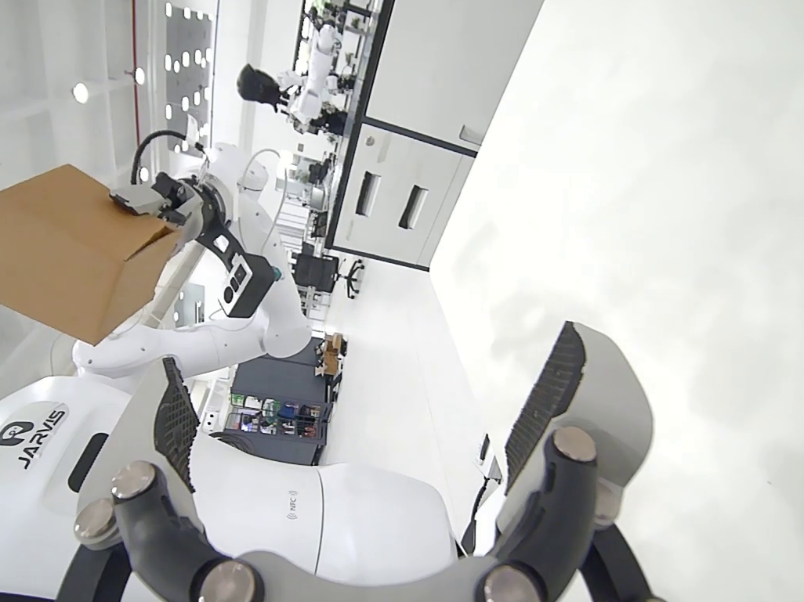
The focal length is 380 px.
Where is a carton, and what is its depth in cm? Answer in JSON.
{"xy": [67, 250], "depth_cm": 23.0}
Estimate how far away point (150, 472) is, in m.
0.076
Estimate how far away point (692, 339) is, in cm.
26.8
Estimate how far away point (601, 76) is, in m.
0.399
